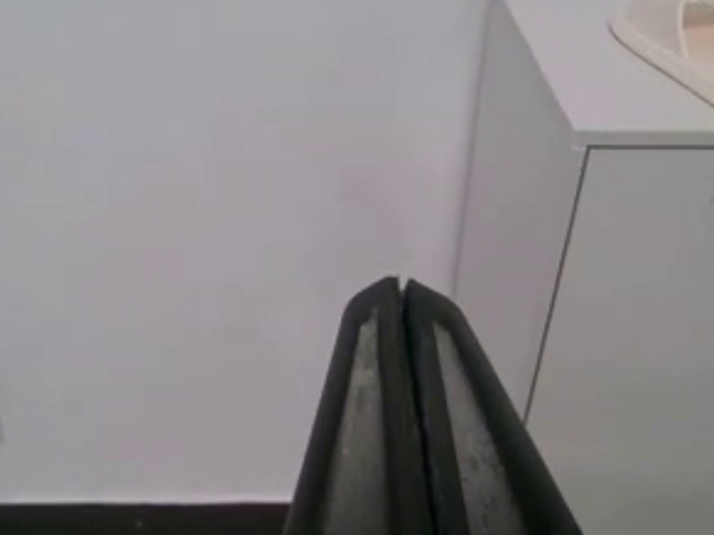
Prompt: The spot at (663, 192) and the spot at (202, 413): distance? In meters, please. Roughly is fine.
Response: 0.55 meters

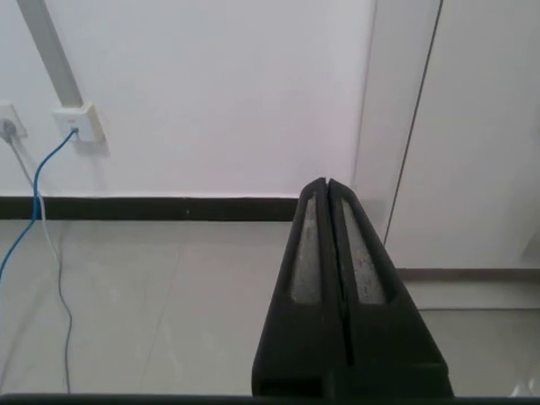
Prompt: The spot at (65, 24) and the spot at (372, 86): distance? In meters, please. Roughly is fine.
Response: 0.46 meters

